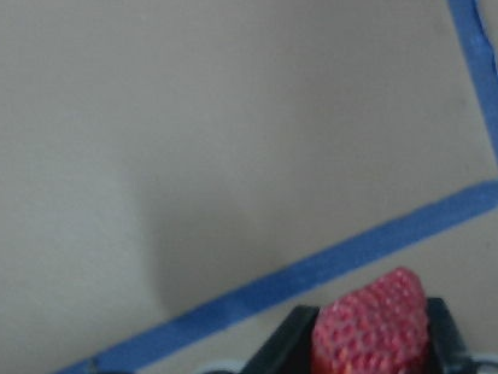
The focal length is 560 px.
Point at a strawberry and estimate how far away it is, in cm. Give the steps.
Pixel: (369, 335)
Endpoints: (311, 350), (426, 355)
Apparent size = √((426 − 311)² + (355 − 350)²) = 115 px
Physical size ≈ 2.7 cm
Depth = focal length × physical size ÷ apparent size = 560 × 2.7 ÷ 115 = 13.1 cm
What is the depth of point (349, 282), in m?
0.169
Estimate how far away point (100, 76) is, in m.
0.146
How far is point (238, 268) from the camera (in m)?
0.162
